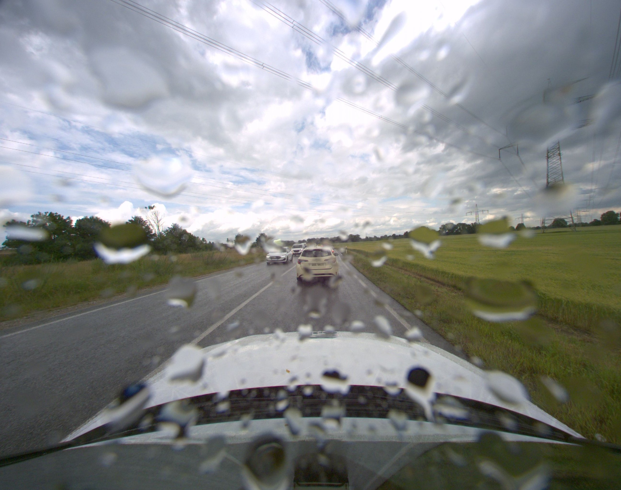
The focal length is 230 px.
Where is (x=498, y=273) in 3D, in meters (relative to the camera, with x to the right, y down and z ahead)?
(8.72, 1.39, 11.00)

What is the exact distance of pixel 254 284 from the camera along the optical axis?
30.7 ft

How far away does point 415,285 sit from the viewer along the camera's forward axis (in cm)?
772

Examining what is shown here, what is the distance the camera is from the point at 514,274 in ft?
34.6

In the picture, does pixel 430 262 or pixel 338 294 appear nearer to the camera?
pixel 338 294

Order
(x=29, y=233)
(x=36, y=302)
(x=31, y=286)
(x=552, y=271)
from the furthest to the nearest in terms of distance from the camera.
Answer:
(x=29, y=233)
(x=552, y=271)
(x=31, y=286)
(x=36, y=302)

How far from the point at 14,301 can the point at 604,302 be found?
54.3ft

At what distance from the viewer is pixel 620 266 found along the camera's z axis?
11.7m

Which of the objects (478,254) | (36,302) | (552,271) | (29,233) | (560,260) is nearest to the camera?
(36,302)

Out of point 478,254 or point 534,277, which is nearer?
point 534,277

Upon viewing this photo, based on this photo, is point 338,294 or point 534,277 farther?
point 534,277

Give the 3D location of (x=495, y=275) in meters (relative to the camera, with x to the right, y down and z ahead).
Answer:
(8.12, 1.39, 10.43)

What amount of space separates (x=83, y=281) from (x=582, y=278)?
21.4 metres

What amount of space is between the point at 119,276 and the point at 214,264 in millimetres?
6670

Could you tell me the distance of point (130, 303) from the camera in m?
6.48

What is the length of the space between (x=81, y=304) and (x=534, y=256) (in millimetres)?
27725

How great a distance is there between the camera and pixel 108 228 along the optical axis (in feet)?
200

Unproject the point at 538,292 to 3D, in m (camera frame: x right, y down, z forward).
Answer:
(6.37, 1.37, 6.61)

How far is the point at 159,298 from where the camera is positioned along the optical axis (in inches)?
272

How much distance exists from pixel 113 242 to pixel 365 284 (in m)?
72.5

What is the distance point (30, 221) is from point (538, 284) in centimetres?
8665

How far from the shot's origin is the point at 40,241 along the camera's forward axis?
49.5m

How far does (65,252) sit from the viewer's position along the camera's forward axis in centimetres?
5067
